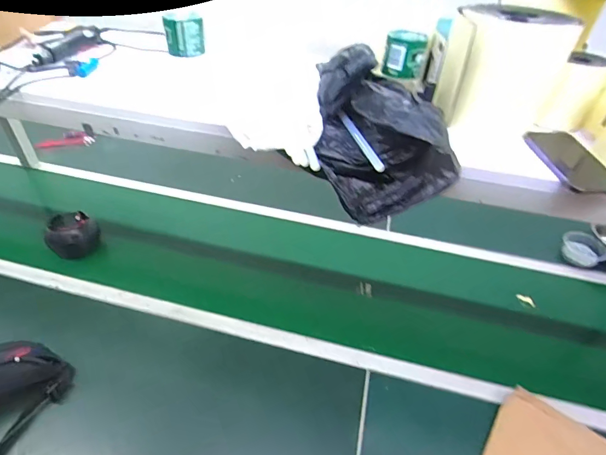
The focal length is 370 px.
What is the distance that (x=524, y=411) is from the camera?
2.384ft

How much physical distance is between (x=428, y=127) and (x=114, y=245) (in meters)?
0.993

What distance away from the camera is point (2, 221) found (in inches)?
41.89

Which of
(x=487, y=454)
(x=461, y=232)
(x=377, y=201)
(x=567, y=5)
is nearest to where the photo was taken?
(x=377, y=201)

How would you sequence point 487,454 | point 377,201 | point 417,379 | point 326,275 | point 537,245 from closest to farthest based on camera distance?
point 377,201
point 487,454
point 417,379
point 326,275
point 537,245

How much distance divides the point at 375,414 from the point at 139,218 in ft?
3.067

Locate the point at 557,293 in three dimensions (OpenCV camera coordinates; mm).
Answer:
(785, 205, 1149)

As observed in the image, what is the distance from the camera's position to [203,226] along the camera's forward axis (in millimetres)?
1213

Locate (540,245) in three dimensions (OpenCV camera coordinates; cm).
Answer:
(78.4, 5.9, 123.5)

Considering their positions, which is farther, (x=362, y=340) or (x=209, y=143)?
(x=362, y=340)

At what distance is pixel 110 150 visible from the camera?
140.9cm

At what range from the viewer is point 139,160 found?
1398mm

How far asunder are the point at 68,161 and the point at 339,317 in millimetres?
1188

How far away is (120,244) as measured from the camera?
112.6cm

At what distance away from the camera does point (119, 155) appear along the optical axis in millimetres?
1408

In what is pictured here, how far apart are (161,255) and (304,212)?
48.5 centimetres

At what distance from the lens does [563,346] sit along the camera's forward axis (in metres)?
1.177

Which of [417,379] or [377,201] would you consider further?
[417,379]

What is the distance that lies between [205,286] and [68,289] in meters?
0.422

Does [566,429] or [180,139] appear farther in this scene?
[566,429]

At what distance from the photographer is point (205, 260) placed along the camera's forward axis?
1.228 m

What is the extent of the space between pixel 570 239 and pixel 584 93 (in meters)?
0.647

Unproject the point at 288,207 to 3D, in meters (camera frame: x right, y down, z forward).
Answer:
(-0.051, -0.067, 1.242)
